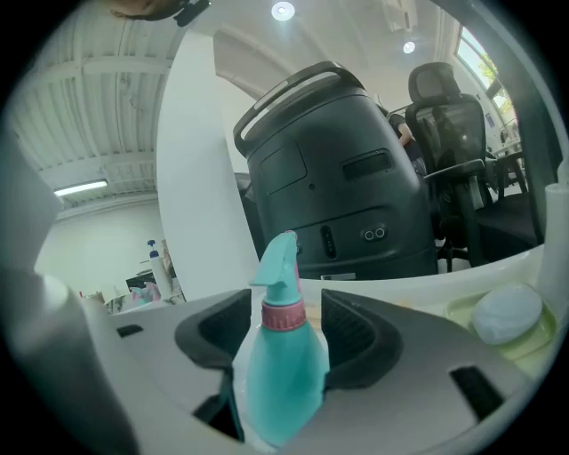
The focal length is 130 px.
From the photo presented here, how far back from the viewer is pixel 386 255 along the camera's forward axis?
10.30 inches

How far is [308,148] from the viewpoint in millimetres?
327

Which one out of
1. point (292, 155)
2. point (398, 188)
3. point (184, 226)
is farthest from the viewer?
point (292, 155)

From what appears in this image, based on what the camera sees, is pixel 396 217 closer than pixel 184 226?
Yes

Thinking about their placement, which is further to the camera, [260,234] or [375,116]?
[260,234]

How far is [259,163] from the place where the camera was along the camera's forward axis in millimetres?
434

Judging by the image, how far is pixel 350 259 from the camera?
30.6 cm

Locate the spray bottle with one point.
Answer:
(284, 364)

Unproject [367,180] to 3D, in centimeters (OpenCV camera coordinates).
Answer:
(19.0, -10.3, 27.0)

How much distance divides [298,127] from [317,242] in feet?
1.073

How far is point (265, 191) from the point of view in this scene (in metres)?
0.435

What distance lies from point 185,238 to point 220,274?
0.128 metres

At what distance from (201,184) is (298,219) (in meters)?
0.294

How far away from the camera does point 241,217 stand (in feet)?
1.354

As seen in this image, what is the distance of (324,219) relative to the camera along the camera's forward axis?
33.3 centimetres

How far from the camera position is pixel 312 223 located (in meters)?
0.353

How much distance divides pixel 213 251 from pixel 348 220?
1.156 ft

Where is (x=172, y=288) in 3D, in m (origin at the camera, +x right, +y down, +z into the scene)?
(-0.438, 0.244, 0.405)
